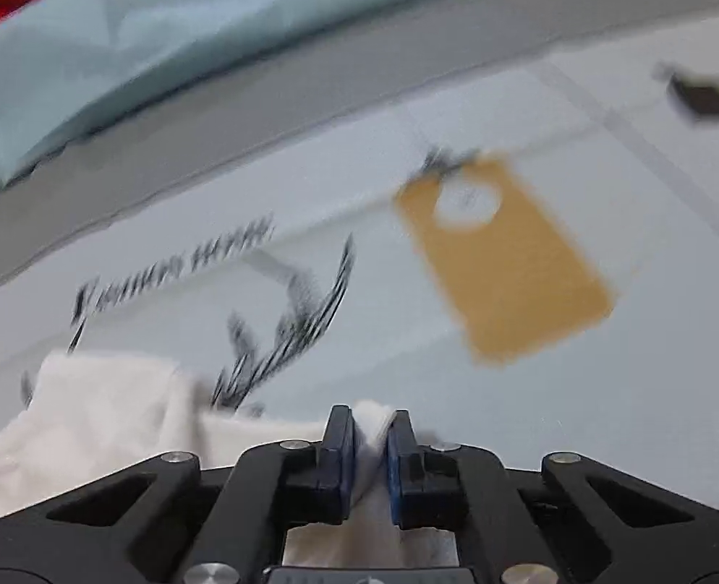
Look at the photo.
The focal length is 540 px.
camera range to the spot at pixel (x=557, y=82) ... 29.6 centimeters
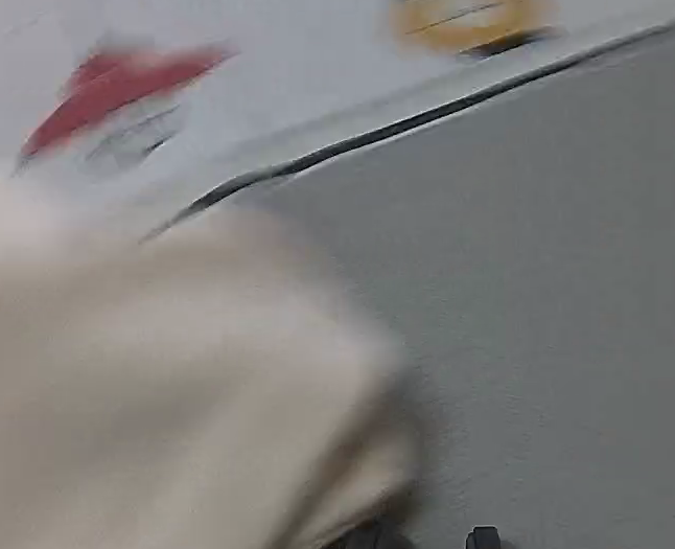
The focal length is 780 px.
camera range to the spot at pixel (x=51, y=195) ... 25.0 centimeters
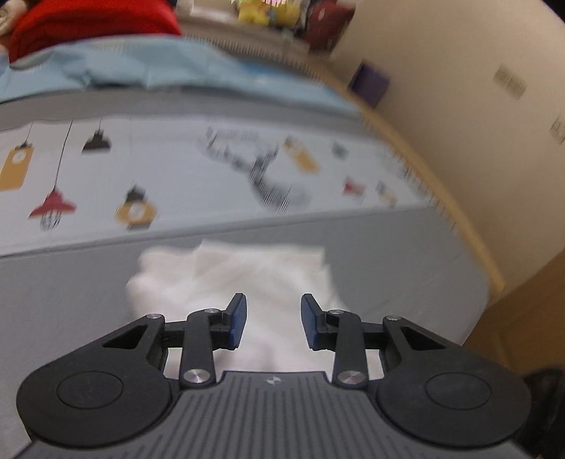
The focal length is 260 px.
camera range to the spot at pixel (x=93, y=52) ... 43.1 centimeters
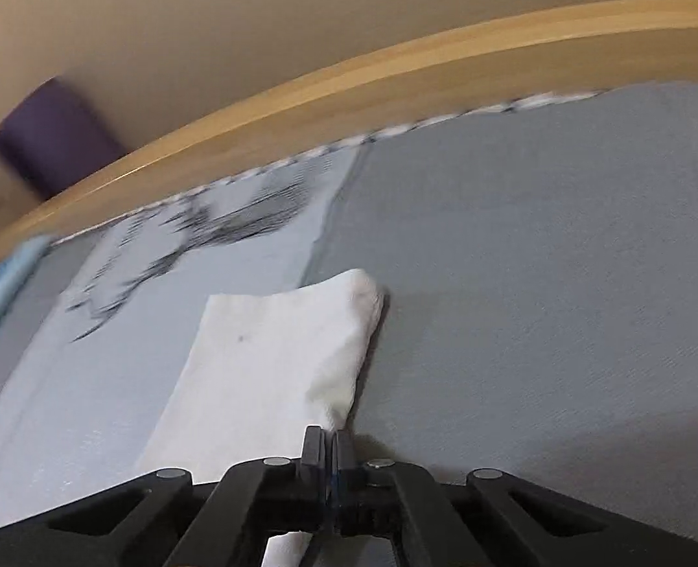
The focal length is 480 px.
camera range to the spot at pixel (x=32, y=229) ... 63.6 centimeters
